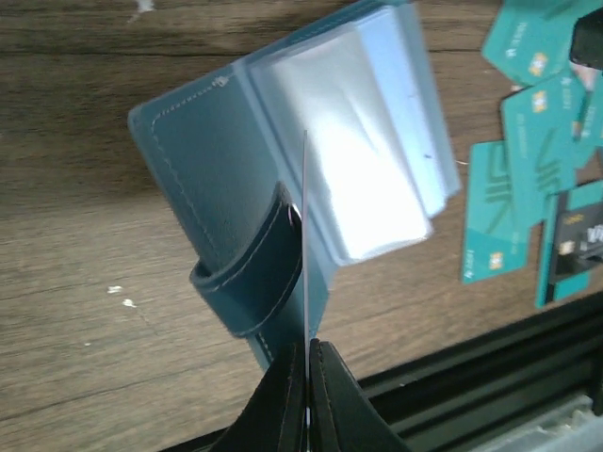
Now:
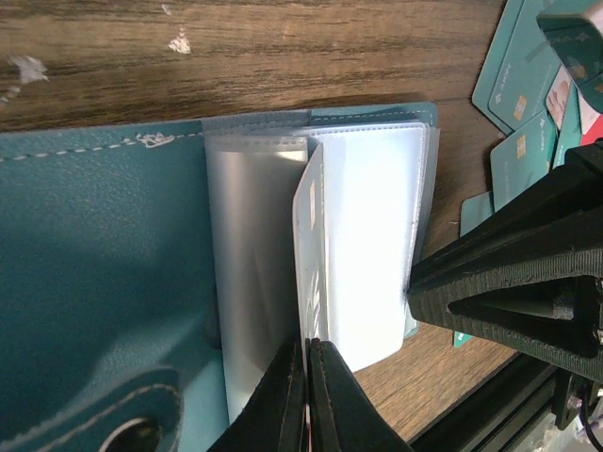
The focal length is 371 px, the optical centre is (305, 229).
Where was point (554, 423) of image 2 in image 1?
[589, 406]
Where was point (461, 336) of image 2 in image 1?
[470, 274]
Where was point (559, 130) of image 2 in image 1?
[588, 91]
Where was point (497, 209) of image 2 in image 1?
[510, 158]
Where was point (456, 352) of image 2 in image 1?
[465, 290]
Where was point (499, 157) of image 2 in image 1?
[513, 109]
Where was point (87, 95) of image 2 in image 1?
[175, 22]
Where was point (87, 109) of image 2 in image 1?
[174, 31]
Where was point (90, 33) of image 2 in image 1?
out of view
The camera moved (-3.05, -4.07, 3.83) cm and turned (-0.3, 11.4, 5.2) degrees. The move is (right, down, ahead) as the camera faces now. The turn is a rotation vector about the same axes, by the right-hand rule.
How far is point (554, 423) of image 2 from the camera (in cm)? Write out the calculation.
In image 1: (589, 406)
Lens distortion: small
With the camera's turn undone = (589, 406) rotated by (0.3, -11.4, -5.2) degrees = (498, 363)
Shift in y = 363 - 423 = -60 px
Pixels from centre = 363 - 229 = 134 px
Depth = (focal length * move down - pixels from centre * move ahead) / shift = (371 * (-4.07) - 134 * 3.83) / (-60) = (-1509.97 - 513.22) / (-60) = -2023.19 / (-60) = 33.7 cm
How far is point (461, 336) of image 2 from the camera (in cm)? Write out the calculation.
In image 1: (470, 274)
Lens distortion: small
With the camera's turn undone = (470, 274) rotated by (0.3, -11.4, -5.2) degrees = (391, 258)
Shift in y = 258 - 336 = -78 px
Pixels from centre = 258 - 229 = 29 px
Depth = (focal length * move down - pixels from centre * move ahead) / shift = (371 * (-4.07) - 29 * 3.83) / (-78) = (-1509.97 - 111.07) / (-78) = -1621.04 / (-78) = 20.8 cm
